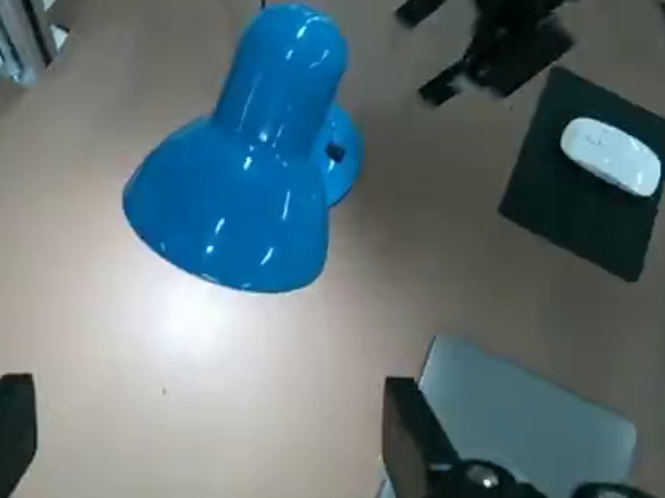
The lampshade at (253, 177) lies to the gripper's right.
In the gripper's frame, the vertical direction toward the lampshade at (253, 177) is up.
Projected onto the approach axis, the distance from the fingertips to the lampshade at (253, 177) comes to 133 mm.
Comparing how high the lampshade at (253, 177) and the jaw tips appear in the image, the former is higher.
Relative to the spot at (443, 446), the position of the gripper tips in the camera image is higher.
